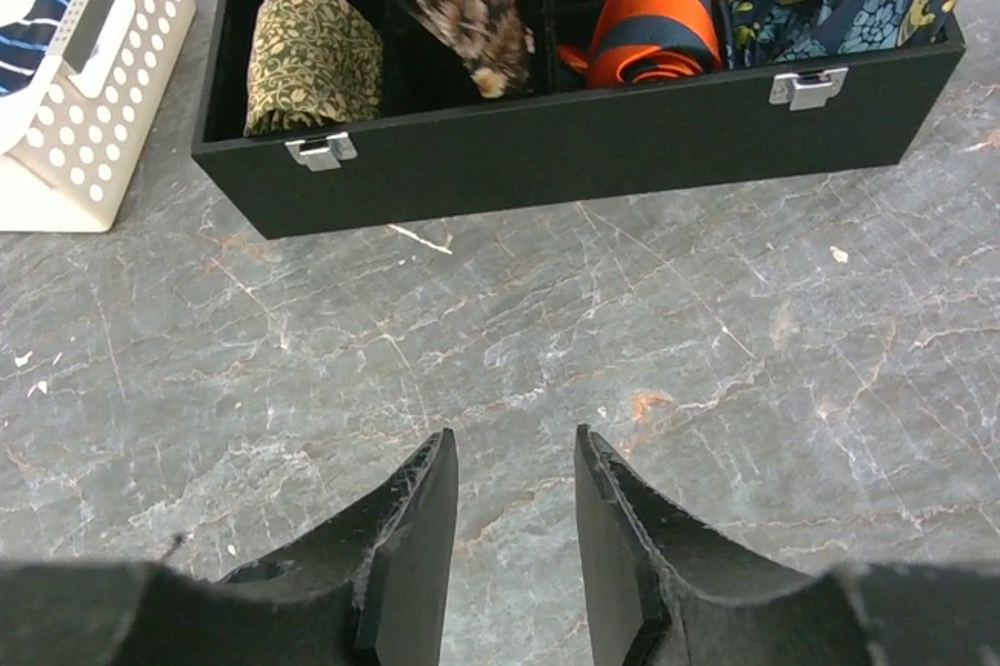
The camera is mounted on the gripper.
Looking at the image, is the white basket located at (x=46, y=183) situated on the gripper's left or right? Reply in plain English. The white basket lies to the gripper's left.
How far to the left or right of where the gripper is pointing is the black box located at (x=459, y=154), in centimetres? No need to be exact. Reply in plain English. Taken left-right from the claw, the black box is located 3 centimeters left.
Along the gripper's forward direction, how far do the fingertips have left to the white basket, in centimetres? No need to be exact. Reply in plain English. Along the gripper's pointing direction, the white basket lies ahead of the fingertips by 22 centimeters.
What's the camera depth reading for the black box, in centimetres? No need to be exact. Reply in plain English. The camera sees the black box at a depth of 32 centimeters.
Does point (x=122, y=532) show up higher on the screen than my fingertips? No.
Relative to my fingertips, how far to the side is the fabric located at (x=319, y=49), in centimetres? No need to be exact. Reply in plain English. The left/right gap between the gripper fingers and the fabric located at (x=319, y=49) measures 9 centimeters left.
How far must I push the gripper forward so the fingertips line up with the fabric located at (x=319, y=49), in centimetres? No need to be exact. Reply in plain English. Projected onto the approach axis, the distance from the fingertips to the fabric located at (x=319, y=49) comes to 23 centimeters.
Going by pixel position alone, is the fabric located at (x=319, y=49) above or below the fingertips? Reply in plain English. In the image, the fabric located at (x=319, y=49) is above the fingertips.
